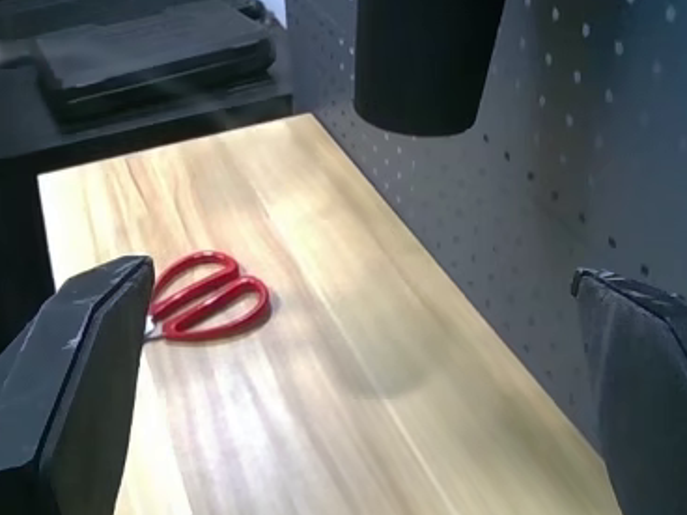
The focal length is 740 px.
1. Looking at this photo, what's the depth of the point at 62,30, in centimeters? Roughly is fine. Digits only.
120
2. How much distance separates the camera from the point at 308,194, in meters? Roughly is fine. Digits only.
0.68
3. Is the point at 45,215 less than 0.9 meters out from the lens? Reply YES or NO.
YES.
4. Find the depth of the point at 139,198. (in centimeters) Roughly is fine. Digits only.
68
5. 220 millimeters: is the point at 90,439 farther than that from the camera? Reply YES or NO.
NO.
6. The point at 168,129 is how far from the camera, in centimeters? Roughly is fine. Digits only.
104
